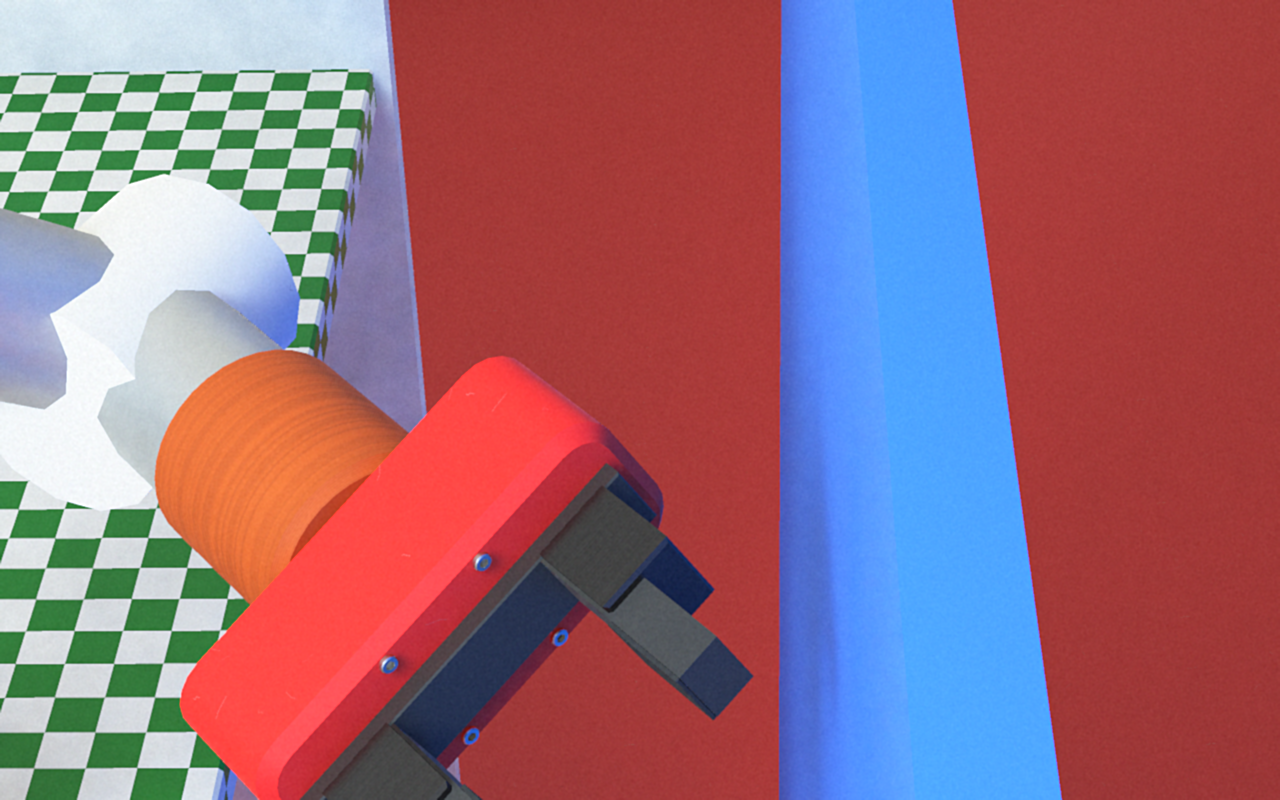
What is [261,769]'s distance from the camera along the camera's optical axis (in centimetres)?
66.6

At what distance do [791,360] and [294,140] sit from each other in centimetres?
36.7

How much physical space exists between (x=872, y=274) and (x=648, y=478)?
0.22 metres

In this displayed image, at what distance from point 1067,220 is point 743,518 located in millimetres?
589

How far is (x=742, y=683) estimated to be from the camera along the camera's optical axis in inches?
25.84

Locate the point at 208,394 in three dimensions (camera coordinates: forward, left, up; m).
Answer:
(0.737, 0.117, 0.001)

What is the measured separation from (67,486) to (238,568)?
108 millimetres

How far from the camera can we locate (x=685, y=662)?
642mm

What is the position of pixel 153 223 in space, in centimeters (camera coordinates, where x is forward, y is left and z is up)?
(80.0, 14.3, 5.2)

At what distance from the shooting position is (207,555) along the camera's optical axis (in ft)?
2.41

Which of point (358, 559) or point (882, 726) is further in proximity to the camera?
point (358, 559)

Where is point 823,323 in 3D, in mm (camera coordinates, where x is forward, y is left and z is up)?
(795, -53, 22)

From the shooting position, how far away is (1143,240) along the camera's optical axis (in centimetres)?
276.4

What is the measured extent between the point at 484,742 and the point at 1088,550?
563mm

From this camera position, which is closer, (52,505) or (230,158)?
(52,505)

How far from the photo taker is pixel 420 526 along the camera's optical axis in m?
0.68

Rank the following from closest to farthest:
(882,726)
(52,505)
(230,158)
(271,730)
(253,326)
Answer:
(882,726)
(271,730)
(253,326)
(52,505)
(230,158)

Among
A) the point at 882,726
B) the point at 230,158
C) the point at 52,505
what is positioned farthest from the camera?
the point at 230,158

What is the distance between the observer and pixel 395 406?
1.76m

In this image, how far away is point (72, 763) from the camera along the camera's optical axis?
1.14 m

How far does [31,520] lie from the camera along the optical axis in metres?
1.28

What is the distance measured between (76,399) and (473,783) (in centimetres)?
141.5
